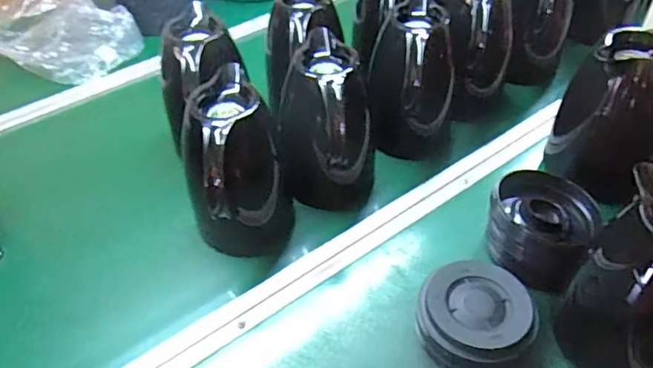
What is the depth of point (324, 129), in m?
0.64
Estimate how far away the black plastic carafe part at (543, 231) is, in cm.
64.2
